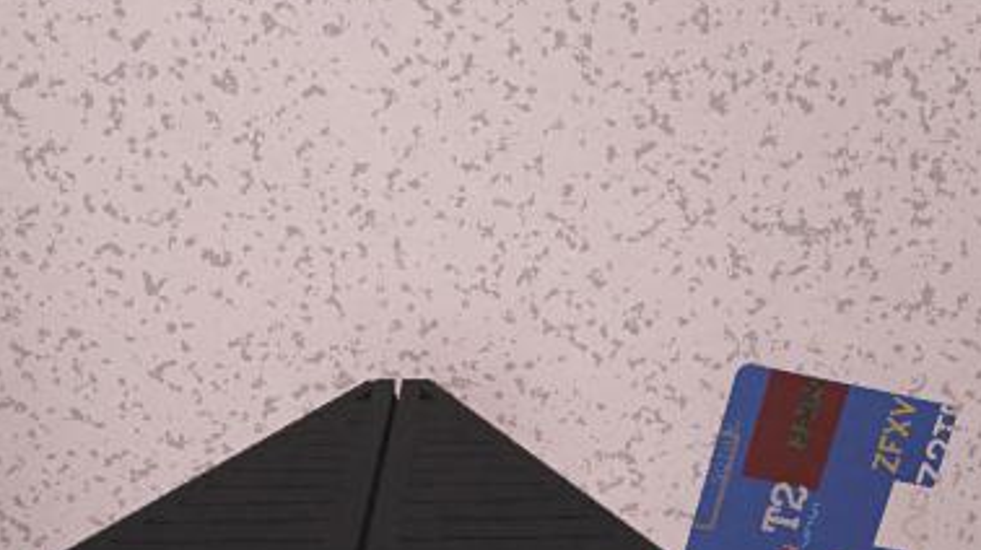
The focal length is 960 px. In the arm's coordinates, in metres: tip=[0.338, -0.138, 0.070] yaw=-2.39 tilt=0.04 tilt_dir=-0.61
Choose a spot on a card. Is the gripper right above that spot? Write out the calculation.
Card: pixel (813, 486)
Spot straight below the gripper: (418, 293)
Offset right in the picture ≈ 0.094 m
Offset up in the picture ≈ -0.048 m
Picture right, in the arm's axes = (cos(yaw), sin(yaw)) = (cos(-2.39), sin(-2.39)) = (-0.731, -0.683)
Picture up, in the arm's axes = (-sin(yaw), cos(yaw)) = (0.683, -0.731)
Move = offset right × picture right + offset up × picture up = 0.094 × (-0.731, -0.683) + (-0.048) × (0.683, -0.731) = (-0.101, -0.029) m
New position = tip + move = (0.338, -0.138) + (-0.101, -0.029) = (0.237, -0.167) m
Length of the move = √((-0.101)² + (-0.029)²) = 0.105 m
Lined up (within 0.02 m)? 0.105 ≥ 0.02, so no
